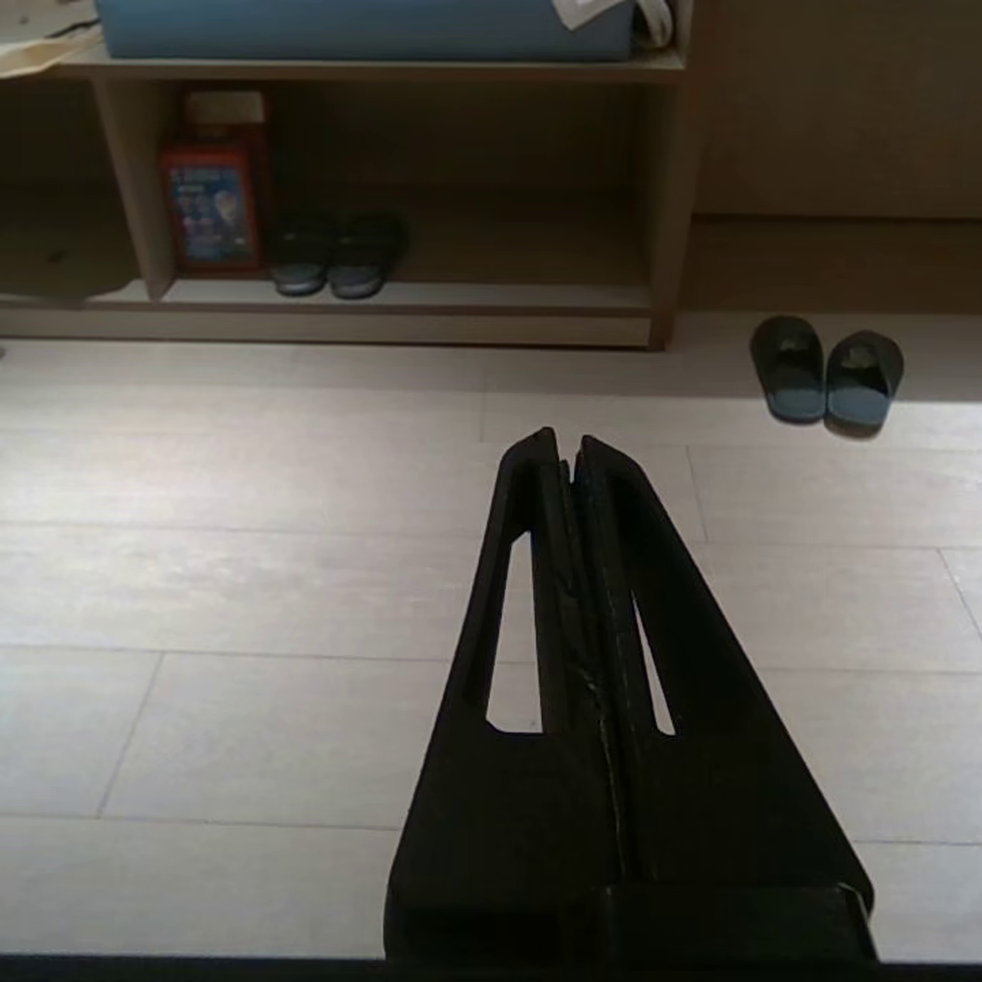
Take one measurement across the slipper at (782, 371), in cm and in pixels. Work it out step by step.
True span ≈ 10.4 cm
Opposite edges: (758, 375), (824, 365)
Apparent span = √((824 - 758)² + (375 - 365)²) = 67 px
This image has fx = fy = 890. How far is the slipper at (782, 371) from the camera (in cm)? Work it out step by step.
Distance from the camera = focal length · true span / apparent span = 890 · 10.4 / 67 = 138.1 cm
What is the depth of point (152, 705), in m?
0.897
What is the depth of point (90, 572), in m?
1.039
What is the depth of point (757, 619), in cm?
99.3
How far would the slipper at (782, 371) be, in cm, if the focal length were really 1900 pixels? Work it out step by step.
Distance from the camera = focal length · true span / apparent span = 1900 · 10.4 / 67 = 294.9 cm
